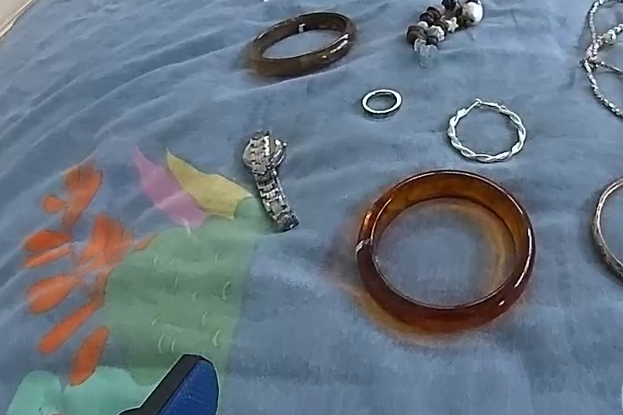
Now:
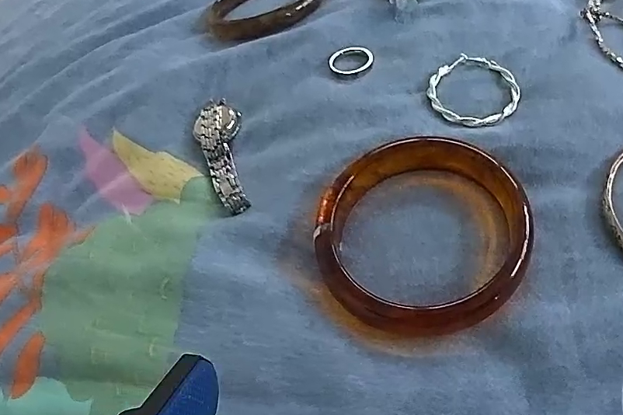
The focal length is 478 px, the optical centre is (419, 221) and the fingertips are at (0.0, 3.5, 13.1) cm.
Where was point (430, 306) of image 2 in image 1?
[451, 307]
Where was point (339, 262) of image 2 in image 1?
[378, 271]
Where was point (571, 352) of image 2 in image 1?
[564, 343]
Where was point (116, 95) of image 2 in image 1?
[167, 120]
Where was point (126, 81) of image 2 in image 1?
[176, 108]
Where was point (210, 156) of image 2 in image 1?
[260, 179]
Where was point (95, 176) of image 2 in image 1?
[151, 192]
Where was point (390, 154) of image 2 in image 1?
[418, 184]
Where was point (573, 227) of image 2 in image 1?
[567, 245]
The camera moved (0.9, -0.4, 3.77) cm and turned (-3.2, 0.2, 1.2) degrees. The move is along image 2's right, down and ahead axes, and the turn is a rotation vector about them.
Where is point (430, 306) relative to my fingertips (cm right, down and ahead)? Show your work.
Same point in image 1: (451, 307)
Lens distortion: small
With the camera's turn undone = (451, 307) rotated by (3.2, -0.2, -1.2) degrees = (451, 279)
Shift in y = 279 - 306 = -27 px
Pixels from centre = 279 - 221 = 58 px
Depth = (focal length * move down - pixels from centre * move ahead) / shift = (478 * (-0.4) - 58 * 3.77) / (-27) = (-191.2 - 218.66) / (-27) = -409.86 / (-27) = 15.2 cm
Right of the camera = (x - centre x) * depth / focal length = (430 - 419) * 15.2 / 478 = 0.3 cm
Down from the camera = (y - centre y) * depth / focal length = (306 - 221) * 15.2 / 478 = 2.7 cm
Offset = (right, down, depth) - fingertips = (0.3, 2.7, 15.2) - (0.0, 3.5, 13.1) = (0.3, -0.8, 2.1) cm
Between the fingers? no
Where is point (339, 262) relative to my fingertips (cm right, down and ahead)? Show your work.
Same point in image 1: (378, 271)
Lens distortion: small
With the camera's turn undone = (378, 271) rotated by (3.2, -0.2, -1.2) degrees = (377, 245)
Shift in x = 377 - 339 = 38 px
Pixels from centre = 377 - 419 = -42 px
Depth = (focal length * move right - pixels from centre * move ahead) / shift = (478 * 0.9 - (-42) * 3.77) / 38 = (430.2 - (-158.34)) / 38 = 588.54 / 38 = 15.5 cm
Right of the camera = (x - centre x) * depth / focal length = (339 - 419) * 15.5 / 478 = -2.6 cm
Down from the camera = (y - centre y) * depth / focal length = (262 - 221) * 15.5 / 478 = 1.3 cm
Offset = (right, down, depth) - fingertips = (-2.6, 1.3, 15.5) - (0.0, 3.5, 13.1) = (-2.6, -2.2, 2.4) cm
Between the fingers? no
